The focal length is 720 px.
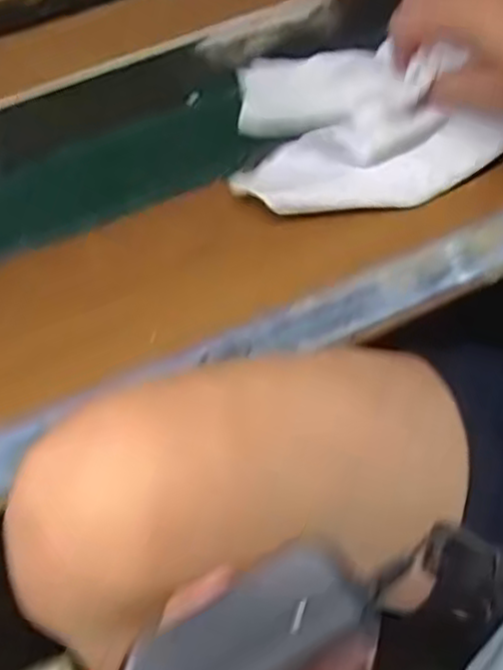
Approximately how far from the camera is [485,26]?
0.386 meters

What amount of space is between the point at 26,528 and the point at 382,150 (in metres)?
0.288

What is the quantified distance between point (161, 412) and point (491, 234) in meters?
0.230

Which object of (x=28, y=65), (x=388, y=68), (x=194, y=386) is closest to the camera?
(x=194, y=386)

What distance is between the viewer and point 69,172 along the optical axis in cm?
49.7

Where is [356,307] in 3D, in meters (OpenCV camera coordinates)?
(0.063, -0.017, 0.416)

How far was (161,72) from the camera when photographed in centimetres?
49.3

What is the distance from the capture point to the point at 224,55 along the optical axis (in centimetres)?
49.0

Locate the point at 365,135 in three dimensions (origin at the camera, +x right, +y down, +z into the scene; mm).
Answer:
(73, -127, 443)

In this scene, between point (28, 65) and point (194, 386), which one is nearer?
point (194, 386)

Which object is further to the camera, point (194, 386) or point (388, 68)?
point (388, 68)

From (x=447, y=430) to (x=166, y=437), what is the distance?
161 mm

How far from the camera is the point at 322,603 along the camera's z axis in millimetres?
202

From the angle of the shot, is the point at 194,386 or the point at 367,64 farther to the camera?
the point at 367,64

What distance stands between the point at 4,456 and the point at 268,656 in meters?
0.247

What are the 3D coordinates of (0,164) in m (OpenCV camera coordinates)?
(-0.155, -0.110, 0.483)

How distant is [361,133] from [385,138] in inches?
0.61

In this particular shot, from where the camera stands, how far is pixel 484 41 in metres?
0.389

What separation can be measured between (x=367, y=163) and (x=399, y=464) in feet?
0.638

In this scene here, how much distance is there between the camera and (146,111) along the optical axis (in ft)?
1.647

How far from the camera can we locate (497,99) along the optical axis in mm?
411

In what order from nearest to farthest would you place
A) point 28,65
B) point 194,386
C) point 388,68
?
point 194,386 → point 388,68 → point 28,65

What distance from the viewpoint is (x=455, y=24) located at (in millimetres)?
392
